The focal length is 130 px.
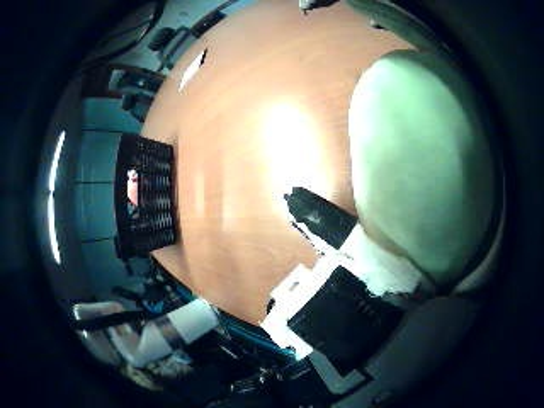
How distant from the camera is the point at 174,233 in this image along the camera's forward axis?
26.2cm

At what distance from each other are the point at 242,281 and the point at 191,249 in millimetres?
141

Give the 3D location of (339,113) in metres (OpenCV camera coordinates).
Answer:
(0.061, -0.077, 0.090)

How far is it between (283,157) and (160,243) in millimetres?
316

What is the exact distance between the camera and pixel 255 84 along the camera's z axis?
129 millimetres

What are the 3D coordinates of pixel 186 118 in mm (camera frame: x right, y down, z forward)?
(-193, -189, 225)

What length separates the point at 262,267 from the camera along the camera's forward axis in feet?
0.456

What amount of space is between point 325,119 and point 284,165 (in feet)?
0.189

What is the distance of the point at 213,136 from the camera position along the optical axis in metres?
0.171

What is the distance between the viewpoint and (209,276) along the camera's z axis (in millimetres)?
200

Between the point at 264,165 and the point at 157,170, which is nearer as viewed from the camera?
the point at 264,165

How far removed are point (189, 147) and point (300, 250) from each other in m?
0.257

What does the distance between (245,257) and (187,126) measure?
0.917 feet

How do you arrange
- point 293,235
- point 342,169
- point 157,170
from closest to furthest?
point 342,169 < point 293,235 < point 157,170

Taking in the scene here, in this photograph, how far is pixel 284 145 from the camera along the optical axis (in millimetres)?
118

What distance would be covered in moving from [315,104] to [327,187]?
0.081m

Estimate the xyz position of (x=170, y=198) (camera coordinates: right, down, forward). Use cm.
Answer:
(-24.1, -0.5, 26.0)

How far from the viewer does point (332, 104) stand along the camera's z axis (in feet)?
0.299

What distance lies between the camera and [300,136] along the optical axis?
0.359ft

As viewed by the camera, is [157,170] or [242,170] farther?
[157,170]

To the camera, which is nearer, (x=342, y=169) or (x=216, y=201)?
(x=342, y=169)

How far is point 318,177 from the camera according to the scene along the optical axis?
105mm

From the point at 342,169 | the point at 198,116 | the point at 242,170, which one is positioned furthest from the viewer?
the point at 198,116
